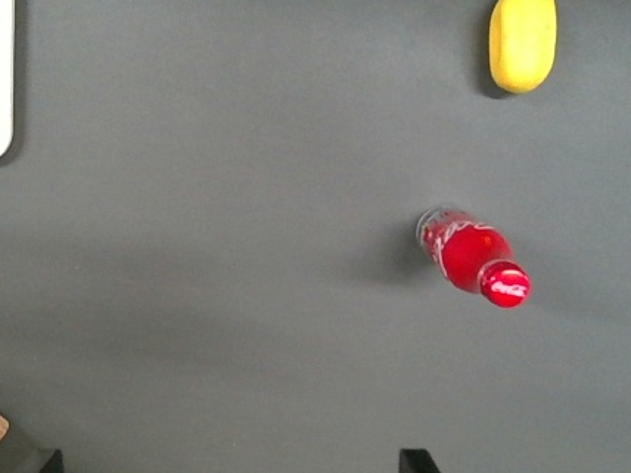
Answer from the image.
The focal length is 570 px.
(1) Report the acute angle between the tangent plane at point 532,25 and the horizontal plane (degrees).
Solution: 11 degrees.
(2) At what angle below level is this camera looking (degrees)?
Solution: 79 degrees.
